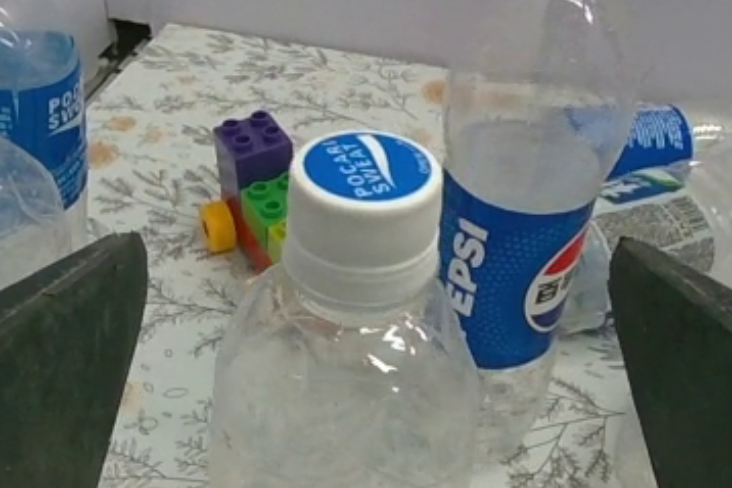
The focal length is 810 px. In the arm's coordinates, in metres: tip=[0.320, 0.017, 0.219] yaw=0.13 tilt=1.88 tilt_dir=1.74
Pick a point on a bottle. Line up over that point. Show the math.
Bottle: at (346, 393)
Going straight down, the gripper lands at: (378, 266)
Gap right in the image ≈ -0.003 m
Gap up in the image ≈ -0.002 m
Image right, in the arm's axes = (cos(yaw), sin(yaw)) = (cos(0.13), sin(0.13)) = (0.992, 0.130)
Image up, in the arm's axes = (-sin(yaw), cos(yaw)) = (-0.130, 0.992)
Move = gap right × image right + gap up × image up = -0.003 × (0.992, 0.130) + (-0.002) × (-0.130, 0.992) = (-0.003, -0.002) m
Target = tip + move = (0.320, 0.017) + (-0.003, -0.002) = (0.317, 0.015) m
Length of the move = √((-0.003)² + (-0.002)²) = 0.004 m
Lined up before the move (within 0.02 m)? 0.004 < 0.02, so yes
